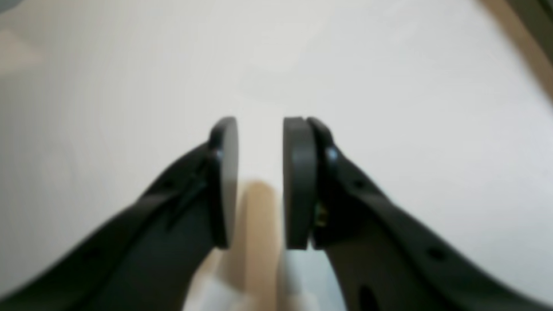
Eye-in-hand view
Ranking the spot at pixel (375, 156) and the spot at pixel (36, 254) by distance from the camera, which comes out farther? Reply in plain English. The spot at pixel (36, 254) is the more distant one.
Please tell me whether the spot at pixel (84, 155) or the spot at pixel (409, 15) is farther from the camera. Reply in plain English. Looks like the spot at pixel (84, 155).
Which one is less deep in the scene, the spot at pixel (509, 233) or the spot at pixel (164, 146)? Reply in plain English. The spot at pixel (509, 233) is nearer.
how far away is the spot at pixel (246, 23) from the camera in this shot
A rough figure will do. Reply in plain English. It's 186 mm away.
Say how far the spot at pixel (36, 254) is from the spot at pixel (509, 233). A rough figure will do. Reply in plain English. They're about 251 mm apart.
